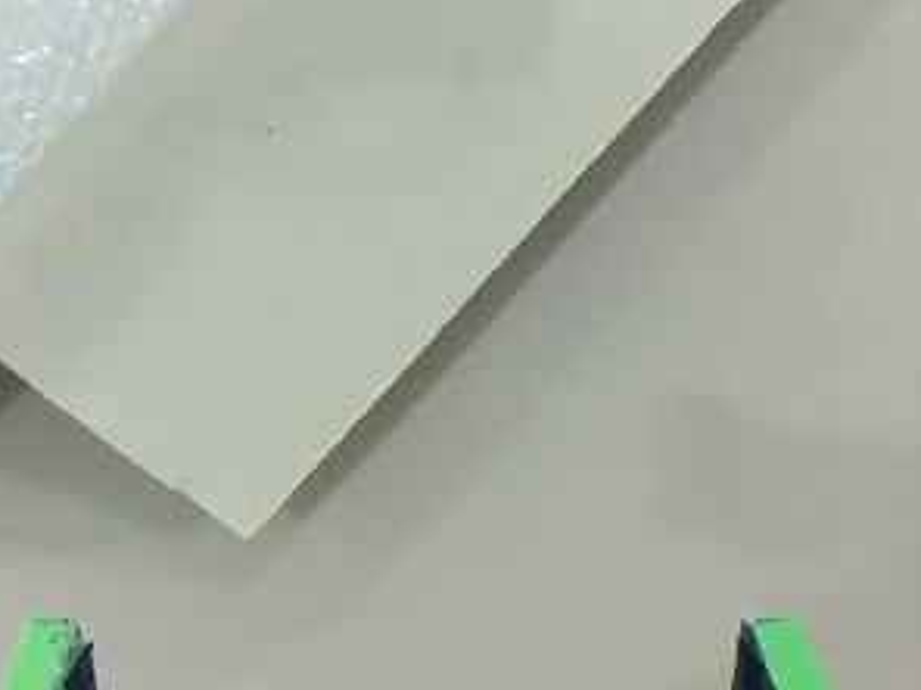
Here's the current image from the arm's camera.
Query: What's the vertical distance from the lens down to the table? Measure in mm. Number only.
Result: 391
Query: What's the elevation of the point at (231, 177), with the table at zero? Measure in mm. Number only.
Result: 75
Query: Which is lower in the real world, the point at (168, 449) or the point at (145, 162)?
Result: point at (168, 449)
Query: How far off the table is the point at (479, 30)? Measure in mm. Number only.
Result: 63
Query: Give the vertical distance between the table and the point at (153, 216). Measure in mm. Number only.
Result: 80
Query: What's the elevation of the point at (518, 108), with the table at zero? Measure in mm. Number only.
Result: 49
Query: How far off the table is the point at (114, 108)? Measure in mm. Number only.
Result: 96
